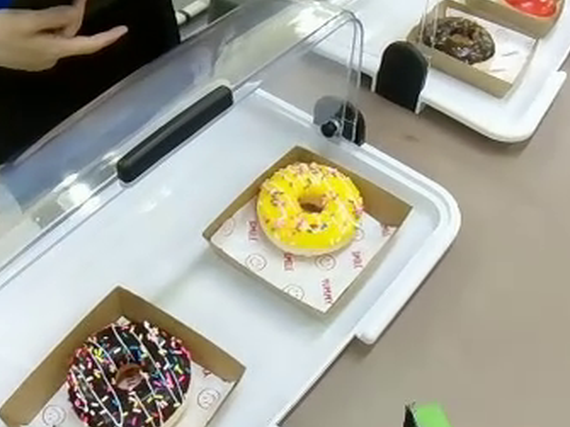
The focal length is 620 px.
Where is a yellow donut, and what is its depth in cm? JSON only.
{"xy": [308, 201], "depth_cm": 55.3}
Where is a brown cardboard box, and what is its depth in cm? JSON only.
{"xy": [536, 26], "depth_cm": 71.9}
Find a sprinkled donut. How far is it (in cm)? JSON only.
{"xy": [128, 380], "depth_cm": 43.6}
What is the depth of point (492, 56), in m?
0.698
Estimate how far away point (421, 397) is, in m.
0.459
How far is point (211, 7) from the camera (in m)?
1.761
